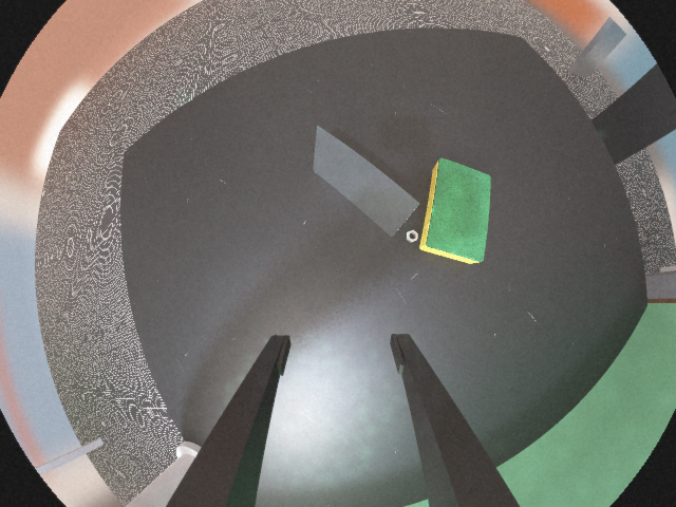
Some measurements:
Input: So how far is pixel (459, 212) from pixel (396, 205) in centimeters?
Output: 8.2
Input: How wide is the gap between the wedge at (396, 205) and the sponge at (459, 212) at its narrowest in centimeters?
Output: 2.5
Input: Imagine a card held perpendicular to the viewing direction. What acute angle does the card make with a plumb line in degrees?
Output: 82
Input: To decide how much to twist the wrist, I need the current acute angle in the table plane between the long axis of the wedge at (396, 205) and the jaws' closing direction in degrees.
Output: 44
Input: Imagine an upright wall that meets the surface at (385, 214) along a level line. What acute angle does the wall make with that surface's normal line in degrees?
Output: 72
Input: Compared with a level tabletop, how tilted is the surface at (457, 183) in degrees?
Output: 0
